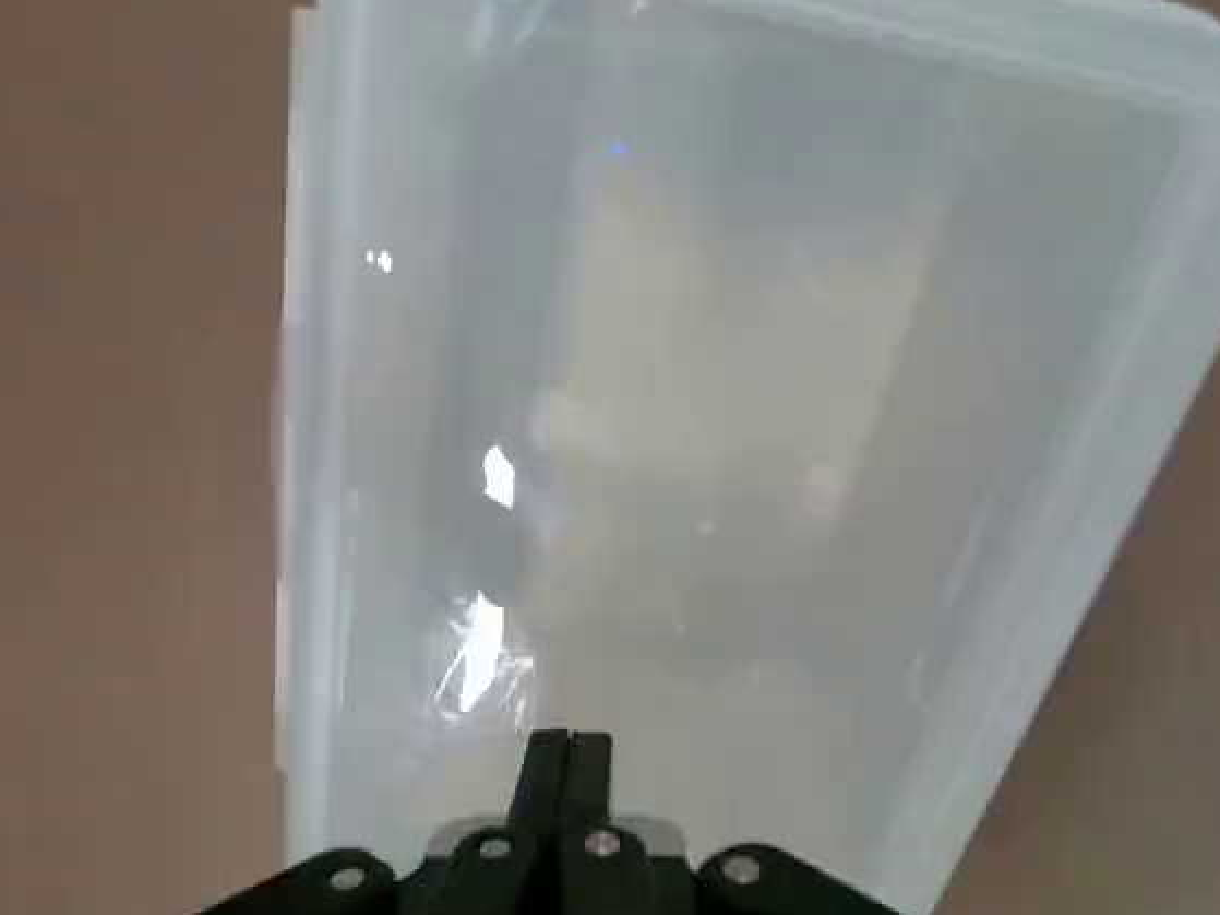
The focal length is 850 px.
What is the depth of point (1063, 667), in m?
0.312
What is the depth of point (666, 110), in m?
0.228
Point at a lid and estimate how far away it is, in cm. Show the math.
Location: (751, 381)
Opposite edges: (285, 406), (1173, 435)
Size in the image = √((1173 - 285)² + (435 - 406)²) = 888 px
Real size ≈ 29.1 cm
Distance from the camera = focal length · real size / size in the image = 850 · 29.1 / 888 = 27.9 cm
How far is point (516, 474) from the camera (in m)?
0.269
